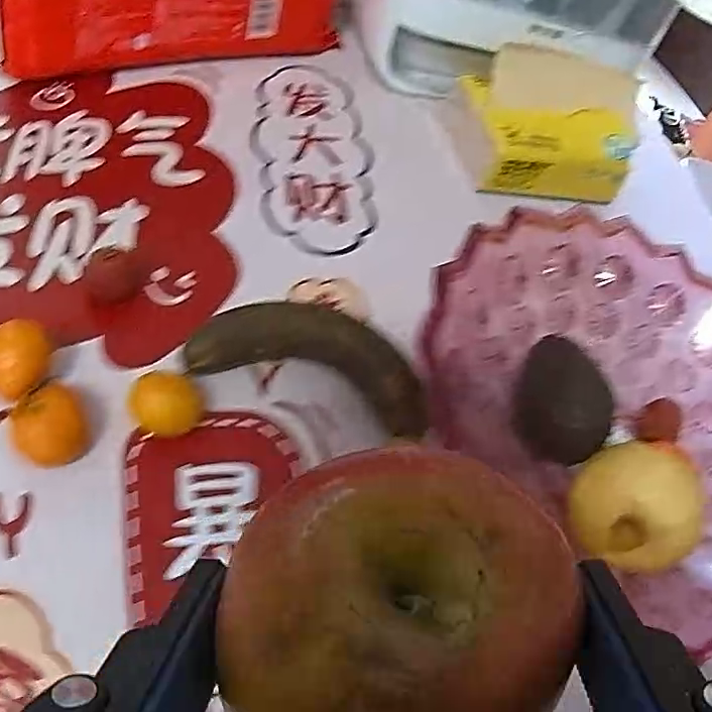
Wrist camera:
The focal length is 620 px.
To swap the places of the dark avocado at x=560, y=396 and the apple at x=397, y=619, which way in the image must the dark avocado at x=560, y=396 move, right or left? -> left
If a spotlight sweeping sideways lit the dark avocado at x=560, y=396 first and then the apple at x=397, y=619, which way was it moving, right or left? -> left
